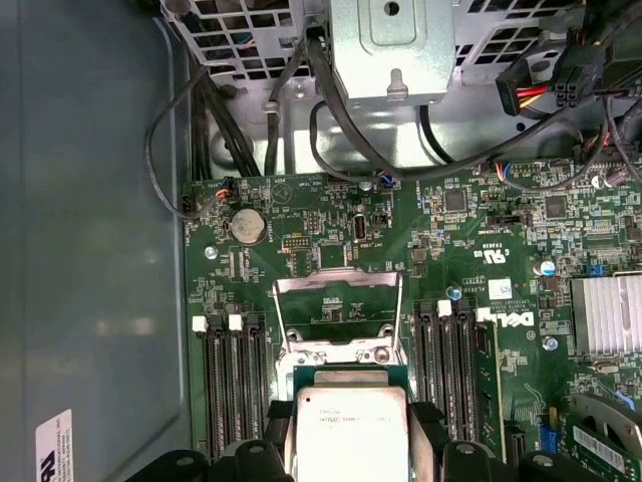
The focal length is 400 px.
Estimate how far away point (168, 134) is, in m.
0.228
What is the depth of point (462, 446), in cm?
11.0
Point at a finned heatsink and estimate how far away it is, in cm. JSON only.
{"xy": [606, 317], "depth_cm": 21.7}
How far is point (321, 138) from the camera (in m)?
0.253
